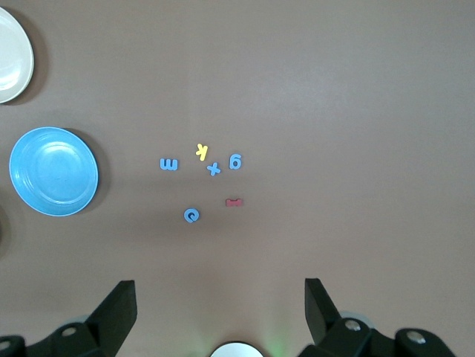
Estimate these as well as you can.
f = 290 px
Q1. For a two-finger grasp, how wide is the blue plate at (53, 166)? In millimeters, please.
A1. ~197 millimeters

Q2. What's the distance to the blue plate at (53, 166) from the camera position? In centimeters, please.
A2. ~64.1 centimeters

